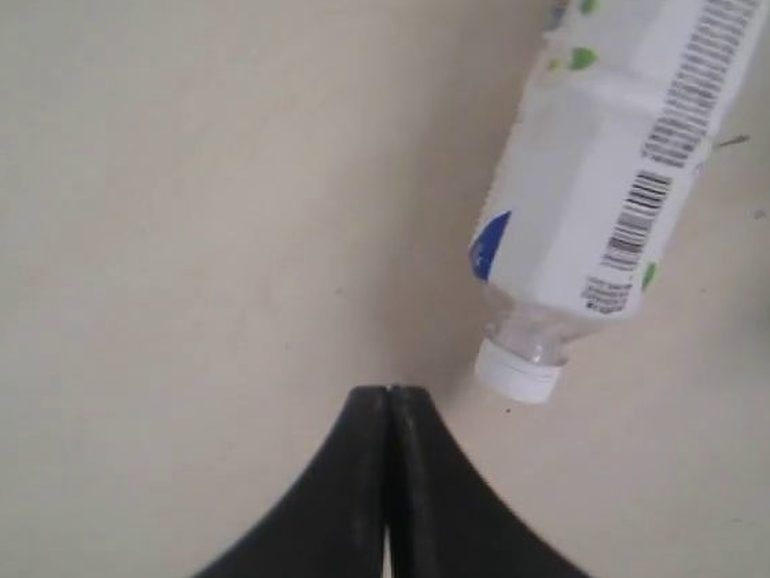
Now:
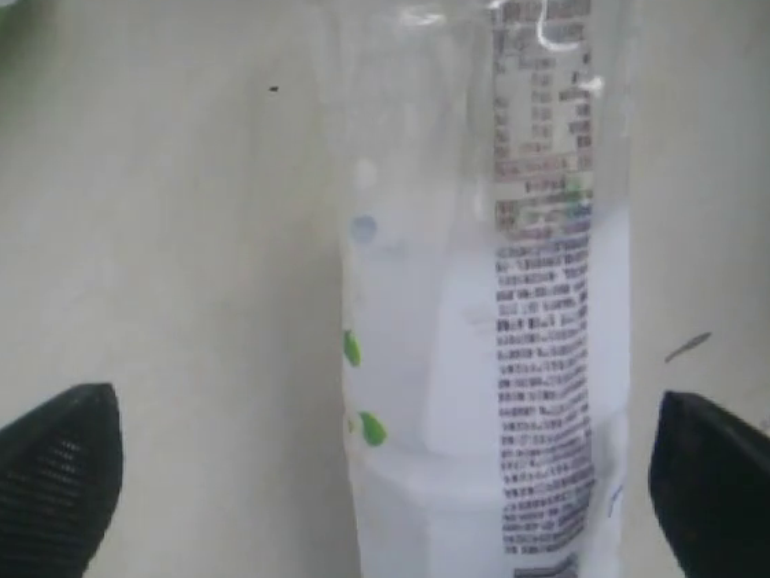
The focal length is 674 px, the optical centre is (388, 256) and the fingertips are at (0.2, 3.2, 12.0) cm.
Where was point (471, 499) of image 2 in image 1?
[641, 108]
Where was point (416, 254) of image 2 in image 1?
out of view
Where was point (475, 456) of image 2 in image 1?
[656, 80]
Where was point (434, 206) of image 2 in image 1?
out of view
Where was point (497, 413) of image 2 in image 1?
[682, 56]
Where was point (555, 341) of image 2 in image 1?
[733, 22]
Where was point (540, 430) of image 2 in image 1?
[701, 75]
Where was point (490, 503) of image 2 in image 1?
[652, 113]
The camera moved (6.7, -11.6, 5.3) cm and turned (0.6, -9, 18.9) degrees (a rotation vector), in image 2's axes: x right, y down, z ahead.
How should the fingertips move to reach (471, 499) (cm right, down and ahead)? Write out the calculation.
Same point in image 1: (641, 108)
Lens distortion: small
Without the rotation = (641, 108) rotated by (-0.6, 9, -18.9) degrees = (701, 9)
Disparity in y = 9 - 499 = -490 px
Pixels from centre = 9 - 256 = -247 px
Depth = (focal length * move down - pixels from centre * move ahead) / disparity = (674 * (-11.6) - (-247) * 5.3) / (-490) = (-7818.4 - (-1309.1)) / (-490) = -6509.3 / (-490) = 13.3 cm
Right of the camera = (x - centre x) * depth / focal length = (471 - 388) * 13.3 / 674 = 1.6 cm
Down from the camera = (y - centre y) * depth / focal length = (499 - 256) * 13.3 / 674 = 4.8 cm
Offset = (right, down, depth) - fingertips = (1.6, 4.8, 13.3) - (0.2, 3.2, 12.0) = (1.4, 1.6, 1.3) cm
Would closing now pinch that exact spot? no
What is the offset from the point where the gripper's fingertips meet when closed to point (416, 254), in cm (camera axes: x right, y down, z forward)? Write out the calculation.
Same point in image 1: out of view, so can't triangulate
Depth: about 11.7 cm
Right of the camera = (x - centre x) * depth / focal length = (416 - 388) * 11.7 / 674 = 0.5 cm
Down from the camera = (y - centre y) * depth / focal length = (254 - 256) * 11.7 / 674 = 0.0 cm
Offset = (right, down, depth) - fingertips = (0.5, 0.0, 11.7) - (0.2, 3.2, 12.0) = (0.3, -3.2, -0.3) cm
Would closing now pinch that exact spot? no
